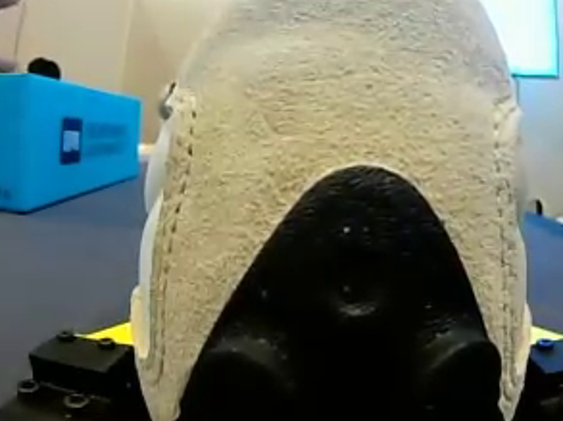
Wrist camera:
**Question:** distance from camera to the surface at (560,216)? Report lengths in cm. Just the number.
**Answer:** 200.5

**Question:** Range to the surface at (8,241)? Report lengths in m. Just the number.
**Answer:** 0.271

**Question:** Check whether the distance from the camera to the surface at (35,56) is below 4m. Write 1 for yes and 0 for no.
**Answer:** 1

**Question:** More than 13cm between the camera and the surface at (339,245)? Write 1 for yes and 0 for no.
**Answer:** 0

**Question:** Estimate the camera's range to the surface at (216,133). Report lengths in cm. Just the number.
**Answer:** 6.5

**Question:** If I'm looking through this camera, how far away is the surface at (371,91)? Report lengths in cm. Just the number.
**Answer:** 6.3

